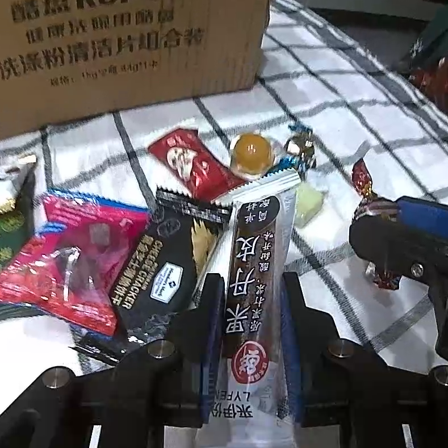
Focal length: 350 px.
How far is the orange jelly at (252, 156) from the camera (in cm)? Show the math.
Real size ≈ 2.6 cm
Edges: (230, 156), (275, 156)
Size in the image = 275 - 230 = 45 px
Distance = focal length * real size / size in the image = 350 * 2.6 / 45 = 20.2 cm
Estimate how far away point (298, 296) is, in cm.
10.3
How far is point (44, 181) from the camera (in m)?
0.182
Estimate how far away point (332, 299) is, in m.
0.163
